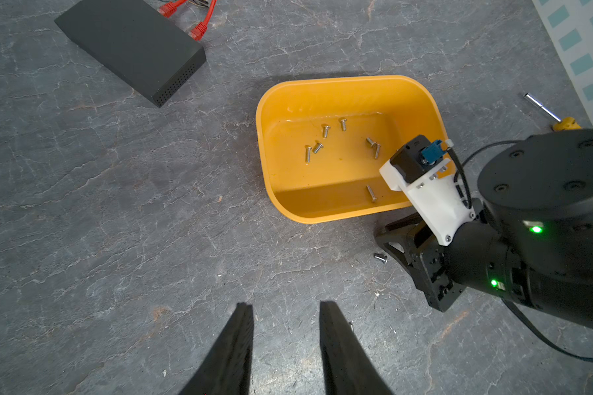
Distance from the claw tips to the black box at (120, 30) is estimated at 38.4 cm.
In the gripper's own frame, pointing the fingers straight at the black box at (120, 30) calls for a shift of 21.4 cm to the left and 13.5 cm up.
